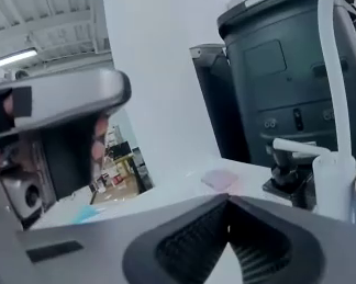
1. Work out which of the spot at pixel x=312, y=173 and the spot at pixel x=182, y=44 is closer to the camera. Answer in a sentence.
The closer one is the spot at pixel x=312, y=173.
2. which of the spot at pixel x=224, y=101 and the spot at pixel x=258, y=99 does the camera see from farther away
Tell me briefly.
the spot at pixel x=224, y=101
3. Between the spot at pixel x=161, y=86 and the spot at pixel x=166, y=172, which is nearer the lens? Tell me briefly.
Closer: the spot at pixel x=161, y=86
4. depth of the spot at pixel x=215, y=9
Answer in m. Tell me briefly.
Somewhere near 1.544 m.
